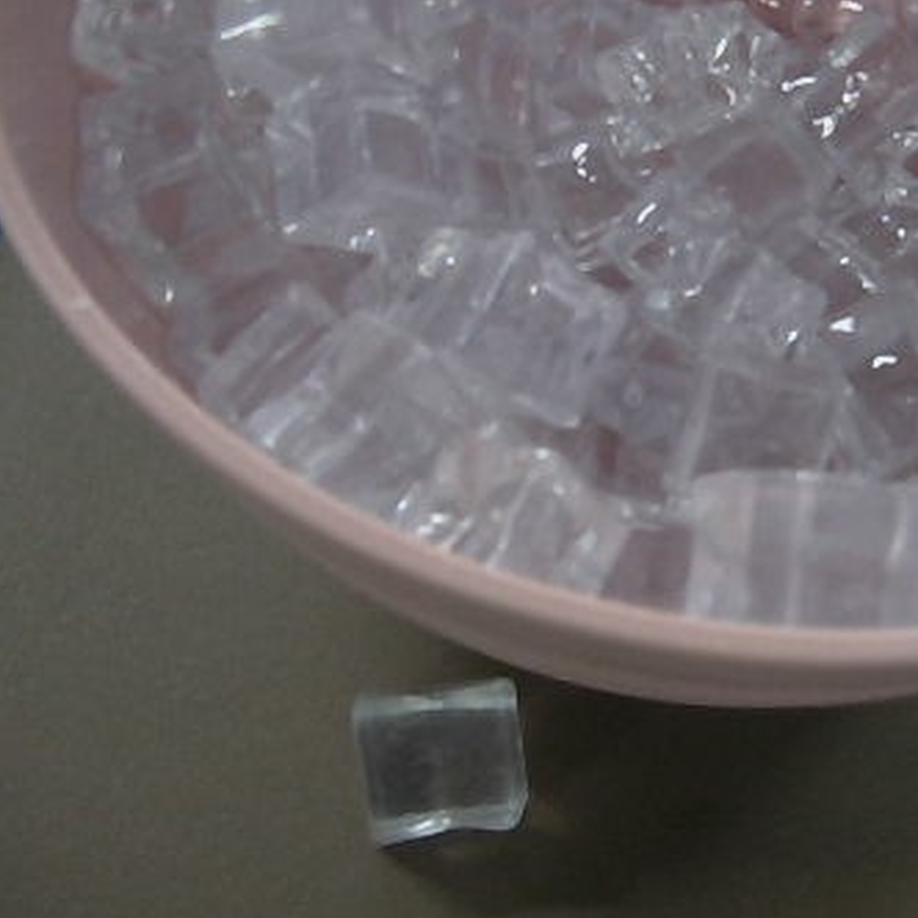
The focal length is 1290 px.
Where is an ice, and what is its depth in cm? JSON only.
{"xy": [441, 756], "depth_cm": 20.7}
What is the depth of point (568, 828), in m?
0.20
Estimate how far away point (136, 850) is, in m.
0.20
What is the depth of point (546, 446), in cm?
16.4
